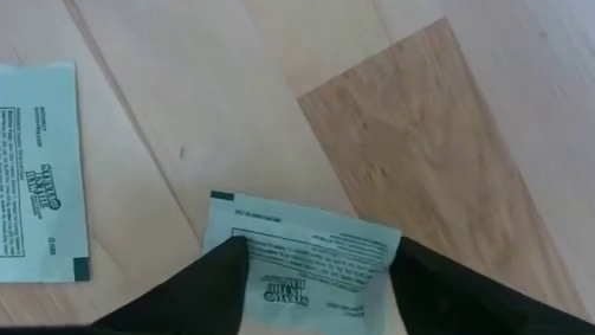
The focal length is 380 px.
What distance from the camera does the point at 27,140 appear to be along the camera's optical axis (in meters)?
0.105

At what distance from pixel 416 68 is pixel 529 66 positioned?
0.032 m

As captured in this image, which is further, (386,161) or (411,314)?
(386,161)

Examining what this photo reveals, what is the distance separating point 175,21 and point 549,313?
0.108 metres

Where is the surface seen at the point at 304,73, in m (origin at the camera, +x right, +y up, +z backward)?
(0.002, 0.026, -0.108)

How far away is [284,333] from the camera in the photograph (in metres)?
0.112

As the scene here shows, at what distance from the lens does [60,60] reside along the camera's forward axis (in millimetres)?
105

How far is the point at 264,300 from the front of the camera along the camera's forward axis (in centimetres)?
10.7

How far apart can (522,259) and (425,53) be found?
0.067 meters

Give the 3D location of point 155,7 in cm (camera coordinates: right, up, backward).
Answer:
(-3.9, 4.4, -10.6)

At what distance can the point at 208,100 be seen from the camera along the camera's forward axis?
10.8 cm

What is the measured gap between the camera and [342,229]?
10.3 centimetres

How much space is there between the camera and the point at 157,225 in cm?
10.9

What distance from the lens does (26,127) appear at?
105 millimetres

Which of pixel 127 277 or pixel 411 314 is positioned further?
pixel 127 277

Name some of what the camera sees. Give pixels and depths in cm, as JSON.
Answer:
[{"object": "sachet", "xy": [379, 256], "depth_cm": 10.4}]

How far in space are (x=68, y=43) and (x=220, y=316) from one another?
8.6 cm
